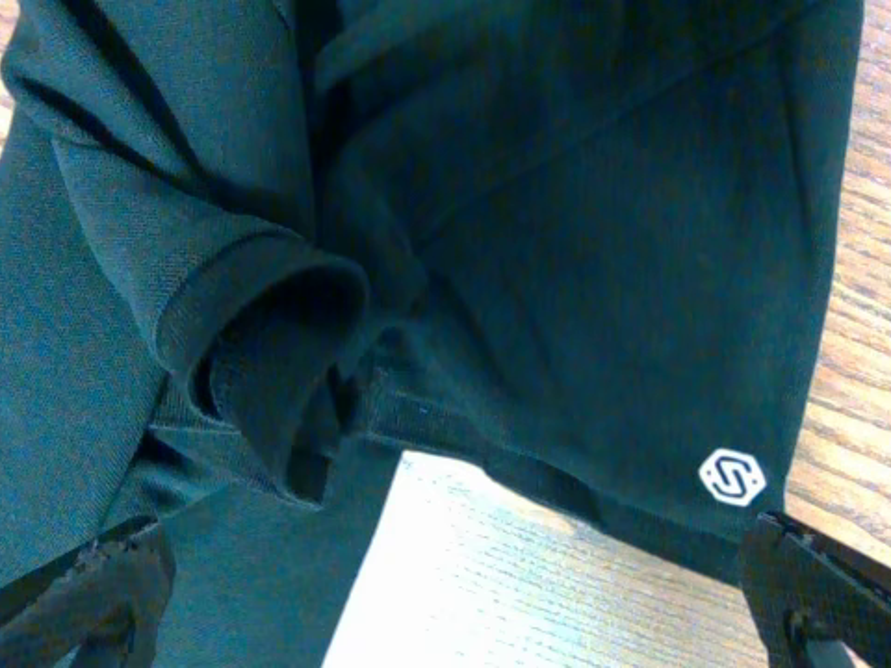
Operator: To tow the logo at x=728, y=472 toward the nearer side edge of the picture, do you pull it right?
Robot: Yes
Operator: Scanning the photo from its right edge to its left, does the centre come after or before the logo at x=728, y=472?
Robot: After
